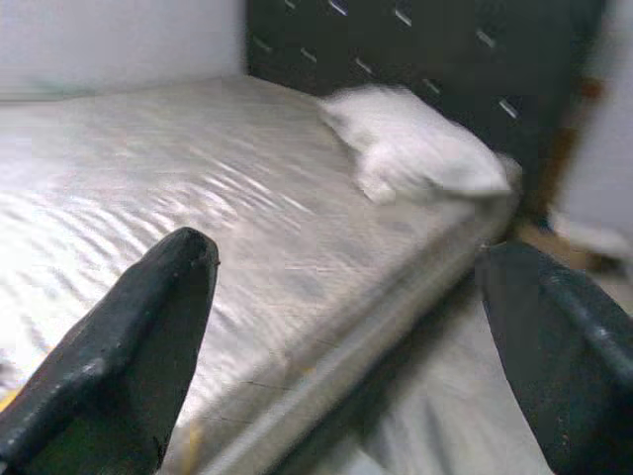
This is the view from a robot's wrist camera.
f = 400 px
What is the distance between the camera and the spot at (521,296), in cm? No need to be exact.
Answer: Approx. 8 cm
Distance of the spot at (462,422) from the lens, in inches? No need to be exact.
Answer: Approx. 37 in
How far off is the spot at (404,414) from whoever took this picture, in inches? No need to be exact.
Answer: Approx. 37 in
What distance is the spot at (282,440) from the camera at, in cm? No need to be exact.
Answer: Approx. 60 cm
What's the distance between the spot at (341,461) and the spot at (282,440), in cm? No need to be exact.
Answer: Approx. 32 cm
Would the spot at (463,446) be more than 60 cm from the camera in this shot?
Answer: Yes
